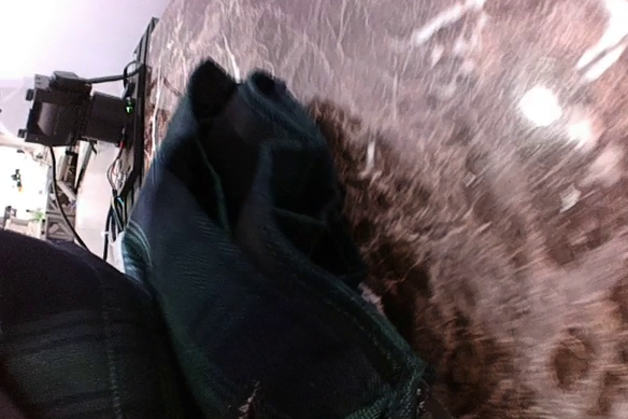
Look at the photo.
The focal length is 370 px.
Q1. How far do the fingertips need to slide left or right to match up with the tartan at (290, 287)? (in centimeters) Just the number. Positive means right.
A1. -1.5

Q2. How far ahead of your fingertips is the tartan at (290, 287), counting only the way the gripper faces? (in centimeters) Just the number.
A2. 3.5

